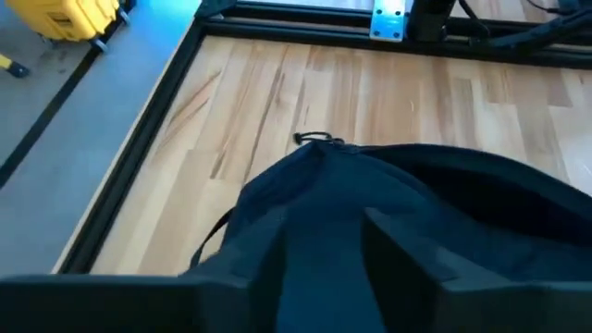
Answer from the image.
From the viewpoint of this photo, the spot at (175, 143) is 0.43 metres away.
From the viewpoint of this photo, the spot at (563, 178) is 0.38 metres away.
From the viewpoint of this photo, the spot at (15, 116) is 1.54 metres away.
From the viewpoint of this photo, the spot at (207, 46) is 0.53 metres away.
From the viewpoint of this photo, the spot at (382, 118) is 0.44 metres away.
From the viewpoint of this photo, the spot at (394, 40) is 0.49 metres away.
